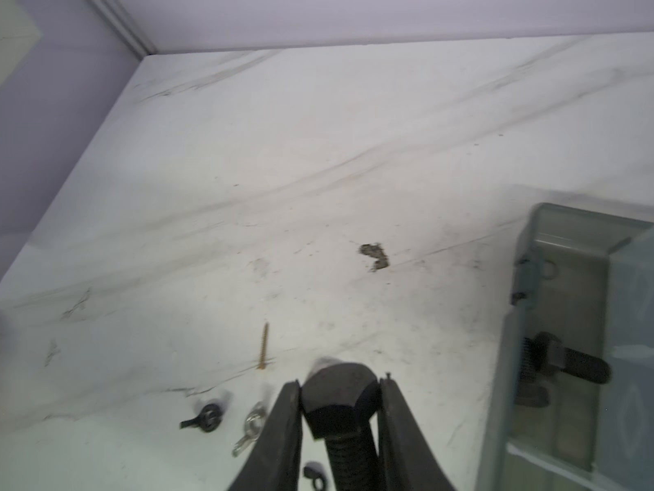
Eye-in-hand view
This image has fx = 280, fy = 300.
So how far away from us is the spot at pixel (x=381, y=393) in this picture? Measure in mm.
88 mm

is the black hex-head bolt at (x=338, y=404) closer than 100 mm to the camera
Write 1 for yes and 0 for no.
1

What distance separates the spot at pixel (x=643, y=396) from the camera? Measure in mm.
145 mm

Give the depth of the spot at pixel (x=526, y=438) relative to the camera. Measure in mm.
186 mm

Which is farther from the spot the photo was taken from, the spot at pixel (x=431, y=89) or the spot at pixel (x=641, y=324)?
the spot at pixel (x=431, y=89)

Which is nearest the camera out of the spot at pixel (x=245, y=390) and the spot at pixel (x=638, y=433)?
the spot at pixel (x=638, y=433)

